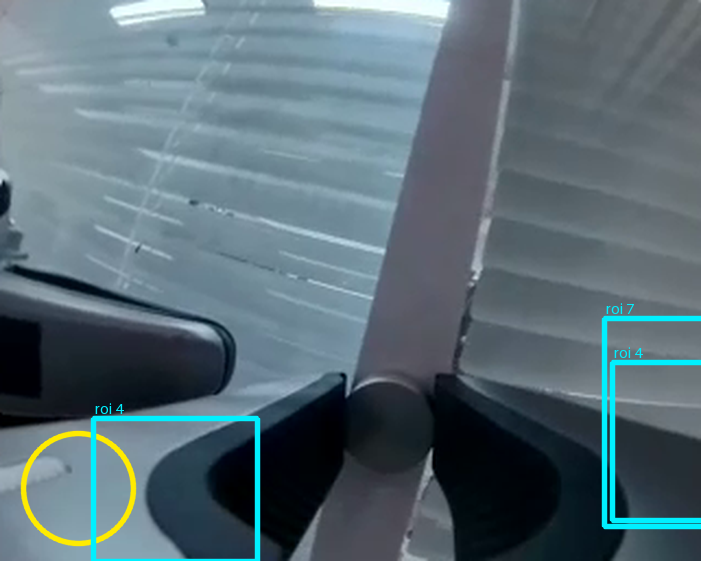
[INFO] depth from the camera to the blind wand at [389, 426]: 102 millimeters.
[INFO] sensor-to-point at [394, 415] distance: 102 millimeters.
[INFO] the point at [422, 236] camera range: 106 millimeters.
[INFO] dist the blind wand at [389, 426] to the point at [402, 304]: 39 millimeters.
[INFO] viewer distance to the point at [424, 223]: 105 millimeters.
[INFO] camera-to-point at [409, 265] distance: 107 millimeters.
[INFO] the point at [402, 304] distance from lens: 107 millimeters.
